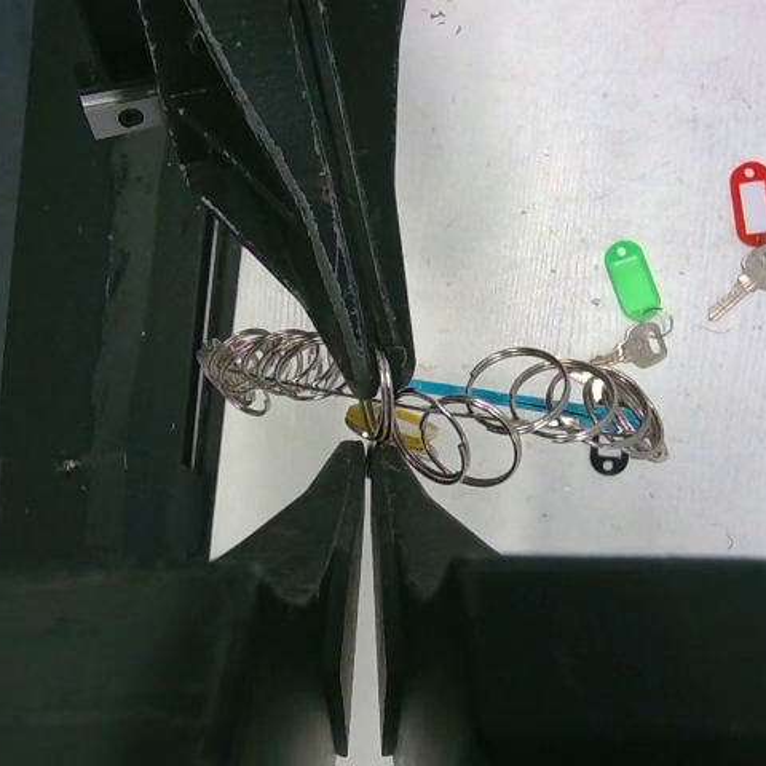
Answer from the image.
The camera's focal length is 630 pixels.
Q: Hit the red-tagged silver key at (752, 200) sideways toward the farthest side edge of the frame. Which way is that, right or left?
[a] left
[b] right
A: [a]
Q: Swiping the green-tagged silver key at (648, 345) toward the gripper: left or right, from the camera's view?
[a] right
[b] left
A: [b]
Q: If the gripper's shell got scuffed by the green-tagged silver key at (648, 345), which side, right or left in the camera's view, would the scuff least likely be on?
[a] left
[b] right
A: [a]
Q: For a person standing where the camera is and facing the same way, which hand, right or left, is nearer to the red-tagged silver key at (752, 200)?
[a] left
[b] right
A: [b]
